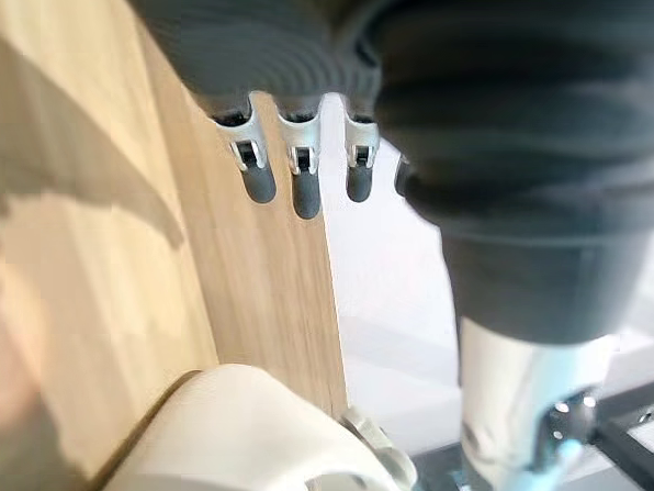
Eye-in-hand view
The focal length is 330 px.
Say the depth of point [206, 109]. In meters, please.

about 0.09 m

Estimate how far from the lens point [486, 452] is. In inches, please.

about 4 in

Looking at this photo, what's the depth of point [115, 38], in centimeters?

about 10 cm

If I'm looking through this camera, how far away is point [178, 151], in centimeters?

about 13 cm

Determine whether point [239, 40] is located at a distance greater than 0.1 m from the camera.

no

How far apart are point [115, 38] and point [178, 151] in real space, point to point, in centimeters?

about 4 cm

